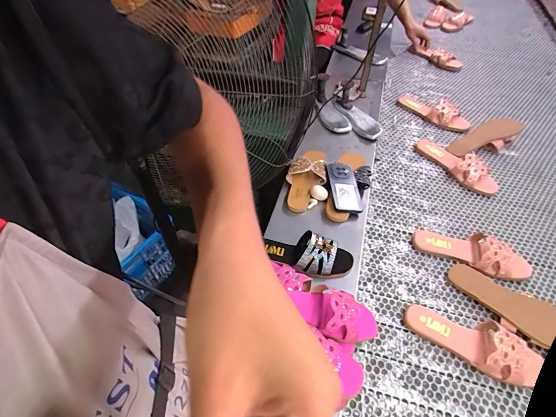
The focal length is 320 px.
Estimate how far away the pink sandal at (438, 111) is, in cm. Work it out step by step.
Opposite edges: (403, 94), (468, 130)
Actual size: about 25.9 cm
Size in the image = sqrt((468 - 403)^2 + (130 - 94)^2) = 74 px
Distance = focal length * actual size / size in the image = 320 * 25.9 / 74 = 112.0 cm
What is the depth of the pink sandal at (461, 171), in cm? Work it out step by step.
Opposite edges: (421, 140), (493, 194)
Actual size: about 27.2 cm
Size in the image = sqrt((493 - 421)^2 + (194 - 140)^2) = 90 px
Distance = focal length * actual size / size in the image = 320 * 27.2 / 90 = 96.7 cm
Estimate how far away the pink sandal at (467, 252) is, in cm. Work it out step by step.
Opposite edges: (415, 231), (532, 274)
Actual size: about 29.6 cm
Size in the image = sqrt((532 - 415)^2 + (274 - 231)^2) = 125 px
Distance = focal length * actual size / size in the image = 320 * 29.6 / 125 = 75.8 cm
